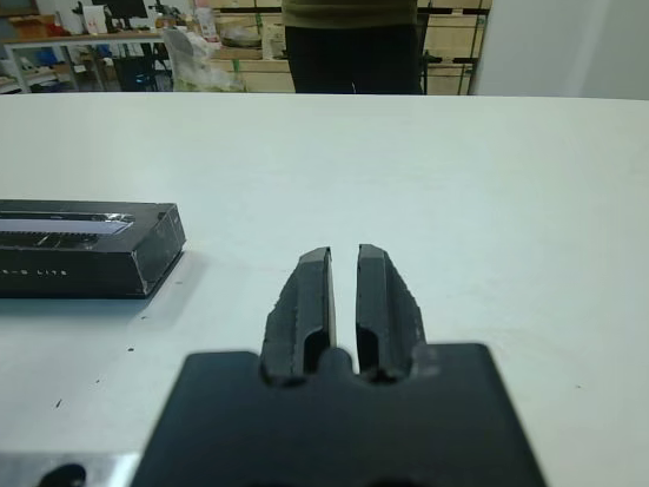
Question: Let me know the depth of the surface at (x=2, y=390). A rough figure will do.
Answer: approx. 0.14 m

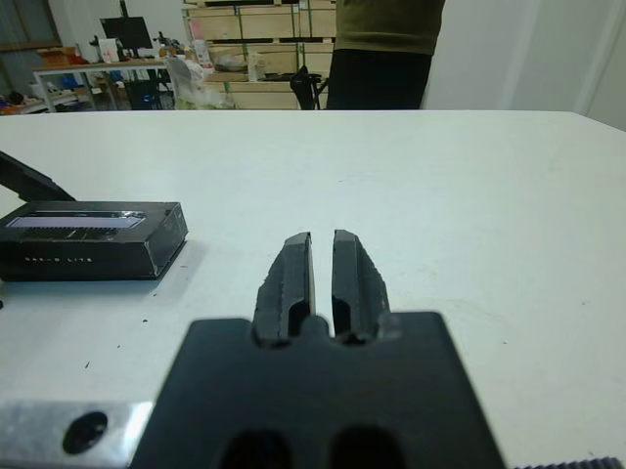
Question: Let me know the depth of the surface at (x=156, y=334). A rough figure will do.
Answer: approx. 0.15 m

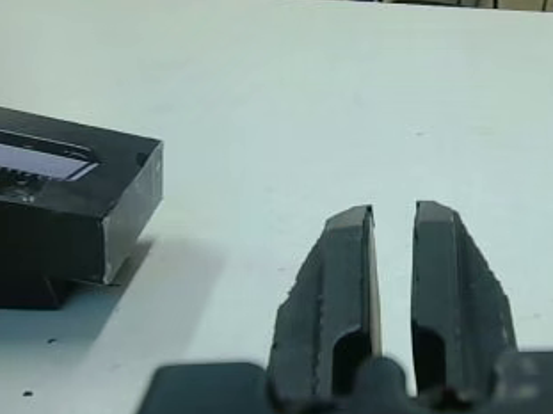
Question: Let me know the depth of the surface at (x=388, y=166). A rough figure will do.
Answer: approx. 0.27 m

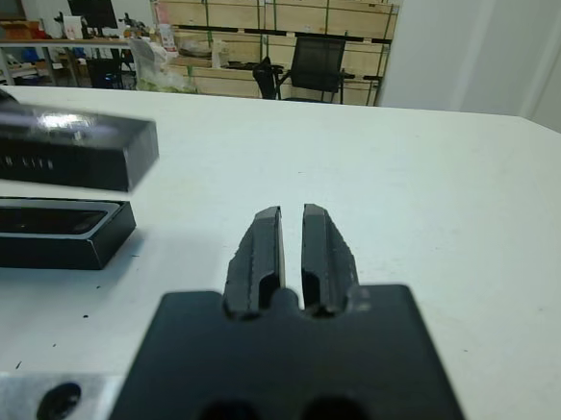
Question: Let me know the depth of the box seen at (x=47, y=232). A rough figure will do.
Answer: approx. 0.17 m

